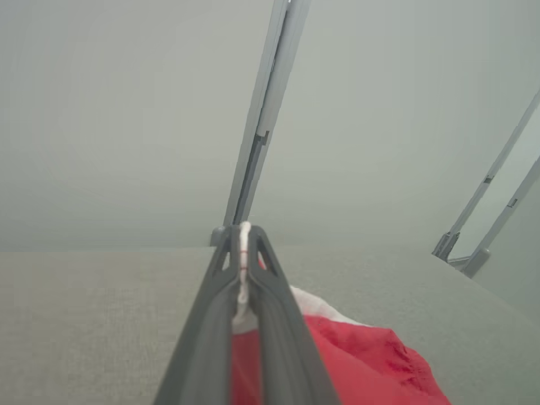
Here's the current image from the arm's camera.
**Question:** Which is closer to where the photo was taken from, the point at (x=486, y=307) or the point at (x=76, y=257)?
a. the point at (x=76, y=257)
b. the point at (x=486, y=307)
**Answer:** a

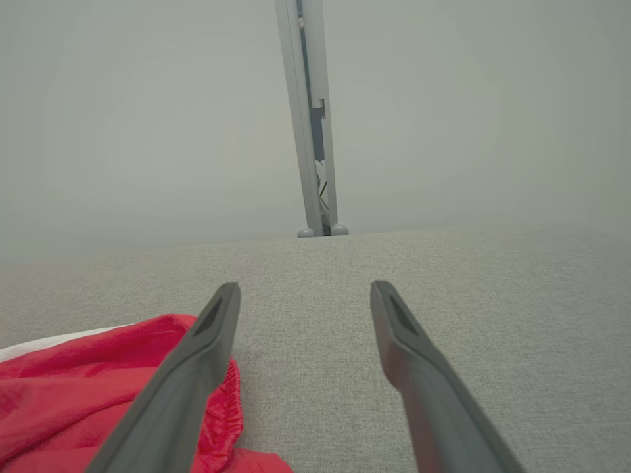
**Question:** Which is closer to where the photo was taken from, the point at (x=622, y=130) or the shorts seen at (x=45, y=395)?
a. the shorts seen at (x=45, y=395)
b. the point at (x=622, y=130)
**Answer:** a

